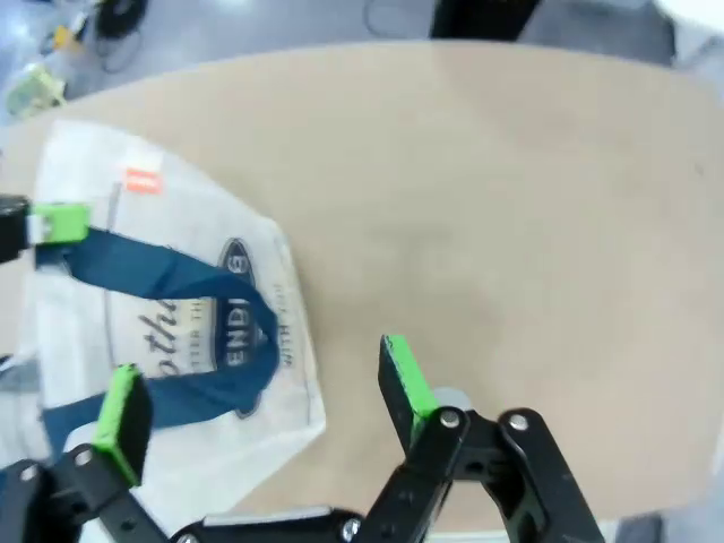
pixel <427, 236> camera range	45 cm
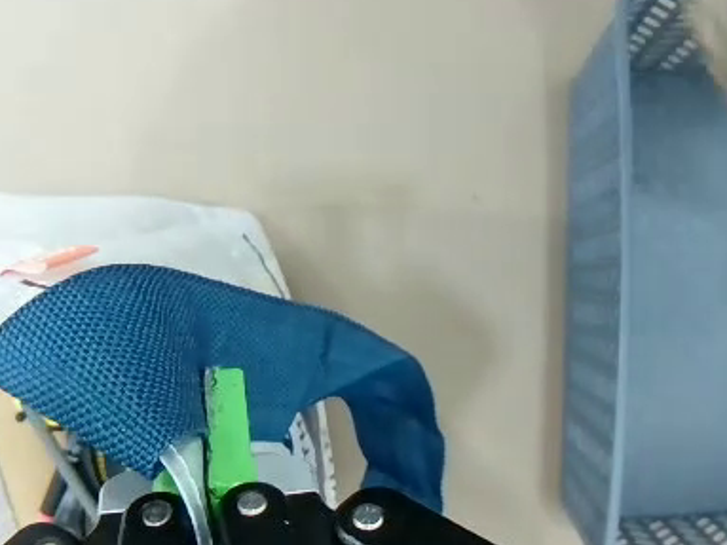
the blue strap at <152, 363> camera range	13 cm
